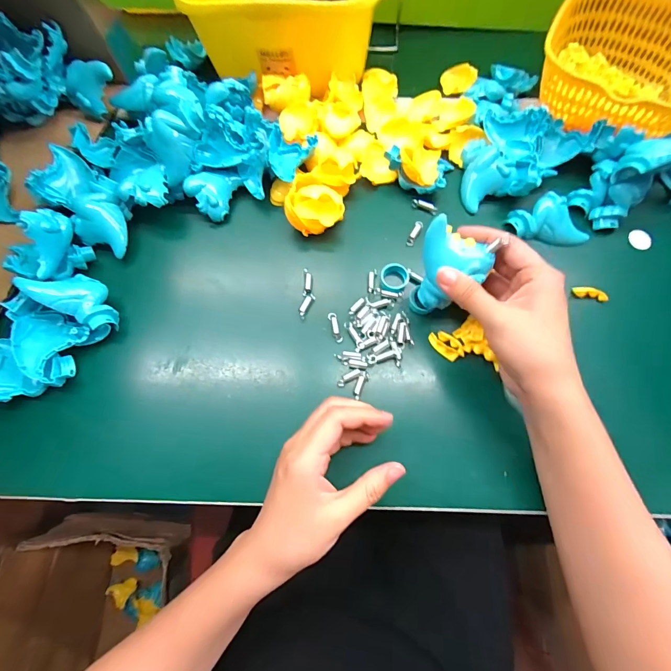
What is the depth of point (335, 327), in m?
0.325
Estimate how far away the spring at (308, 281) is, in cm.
34.0
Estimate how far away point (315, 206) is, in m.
0.332
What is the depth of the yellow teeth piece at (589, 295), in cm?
33.3
